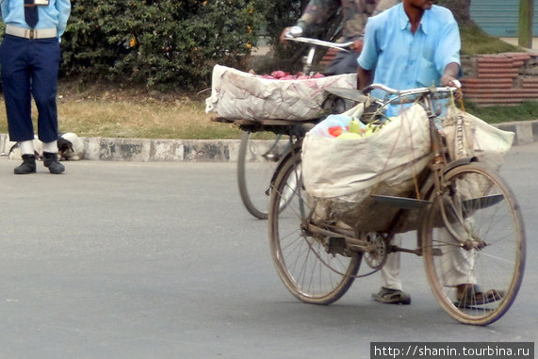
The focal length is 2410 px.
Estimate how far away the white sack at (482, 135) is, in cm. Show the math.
Edges: (442, 123), (507, 153)
True span ≈ 30.0 cm
Span in the image = √((507 − 442)² + (153 − 123)²) = 72 px
Distance from the camera = focal length × true span / span in the image = 2410 × 30.0 / 72 = 1004.2 cm
